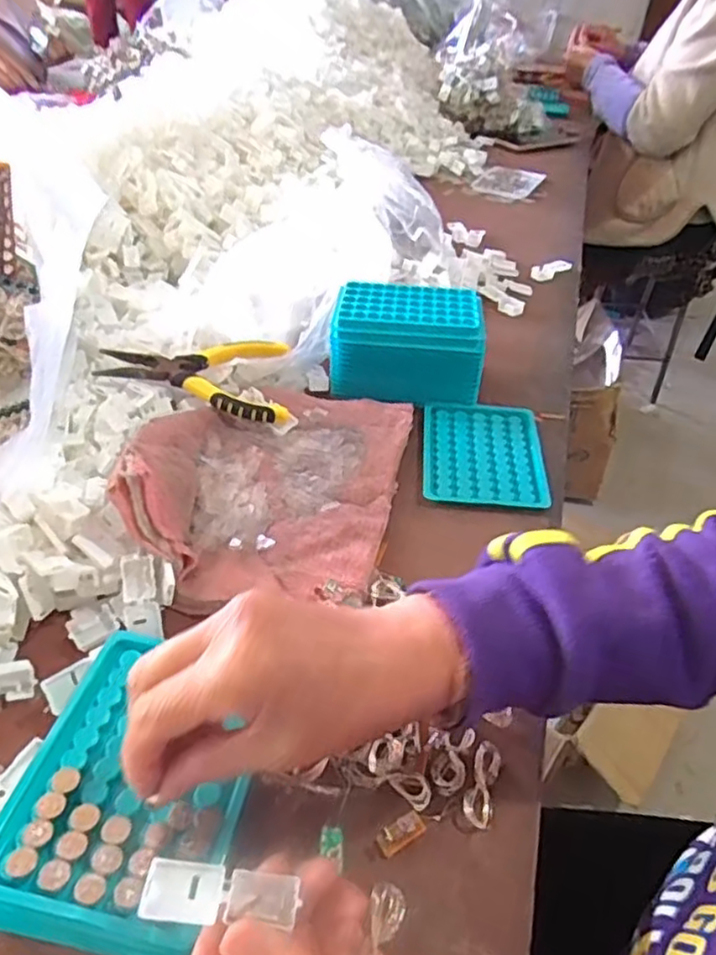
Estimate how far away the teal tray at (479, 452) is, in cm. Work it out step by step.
Edge pixels: (422, 458), (544, 458)
True size across the line of sight: about 10.0 cm
Size in the image = 544 - 422 = 122 px
Focal length: about 680 px
Depth = focal length * true size / size in the image = 680 * 10.0 / 122 = 55.7 cm
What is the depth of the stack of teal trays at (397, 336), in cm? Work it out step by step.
Edge pixels: (329, 344), (485, 344)
True size across the line of sight: about 14.3 cm
Size in the image = 485 - 329 = 156 px
Depth = focal length * true size / size in the image = 680 * 14.3 / 156 = 62.3 cm
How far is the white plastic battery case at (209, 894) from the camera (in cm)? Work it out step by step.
Edge pixels: (143, 888), (300, 906)
True size across the line of sight: about 5.8 cm
Size in the image = sqrt((300 - 143)^2 + (906 - 888)^2) = 158 px
Depth = focal length * true size / size in the image = 680 * 5.8 / 158 = 25.0 cm
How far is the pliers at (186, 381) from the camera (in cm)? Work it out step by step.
Edge pixels: (96, 372), (295, 418)
True size across the line of sight: about 17.3 cm
Size in the image = sqrt((295 - 96)^2 + (418 - 372)^2) = 204 px
Depth = focal length * true size / size in the image = 680 * 17.3 / 204 = 57.7 cm
